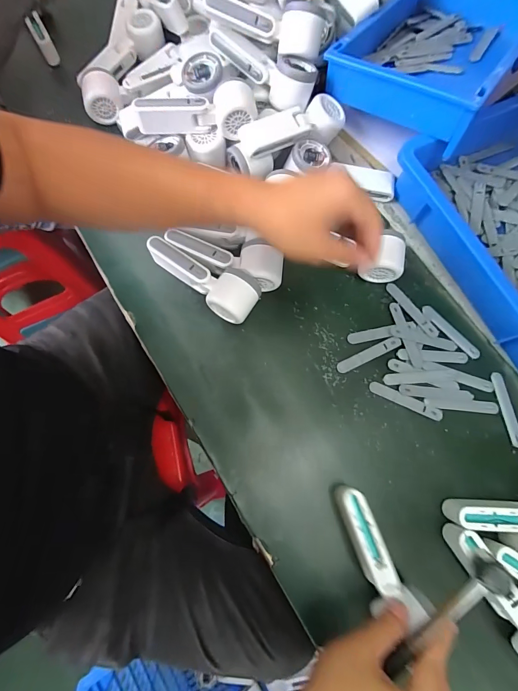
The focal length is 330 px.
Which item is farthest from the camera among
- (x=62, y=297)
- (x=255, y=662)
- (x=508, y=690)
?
(x=62, y=297)

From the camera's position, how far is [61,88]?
23.14 inches

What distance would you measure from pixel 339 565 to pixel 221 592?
177mm

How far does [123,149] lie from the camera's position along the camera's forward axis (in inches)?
12.27

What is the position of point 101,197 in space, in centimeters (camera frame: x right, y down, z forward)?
(-16.0, -14.9, 32.7)

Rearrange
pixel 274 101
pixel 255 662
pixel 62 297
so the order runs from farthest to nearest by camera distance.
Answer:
pixel 62 297, pixel 274 101, pixel 255 662

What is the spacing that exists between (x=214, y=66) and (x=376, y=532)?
0.64 meters

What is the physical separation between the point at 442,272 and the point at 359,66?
30.5cm

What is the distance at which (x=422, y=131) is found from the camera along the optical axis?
47.4 centimetres

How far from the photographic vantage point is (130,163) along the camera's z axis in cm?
31.3

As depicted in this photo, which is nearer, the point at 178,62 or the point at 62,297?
the point at 178,62

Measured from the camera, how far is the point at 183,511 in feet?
1.69

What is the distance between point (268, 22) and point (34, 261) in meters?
0.70

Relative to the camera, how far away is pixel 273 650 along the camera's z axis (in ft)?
1.45

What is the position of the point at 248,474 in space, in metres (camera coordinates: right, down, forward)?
(-0.016, 0.161, 0.419)

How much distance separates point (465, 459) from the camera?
439 mm

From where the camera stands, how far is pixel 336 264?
1.610ft

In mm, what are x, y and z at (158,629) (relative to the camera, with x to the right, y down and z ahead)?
(-132, 364, 430)

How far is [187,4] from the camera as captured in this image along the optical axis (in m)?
0.56

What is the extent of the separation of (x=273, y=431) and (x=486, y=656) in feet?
1.08

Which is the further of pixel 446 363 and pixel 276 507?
pixel 446 363

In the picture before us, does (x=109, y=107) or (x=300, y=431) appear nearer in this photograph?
(x=300, y=431)

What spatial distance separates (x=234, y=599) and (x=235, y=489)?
17.4cm
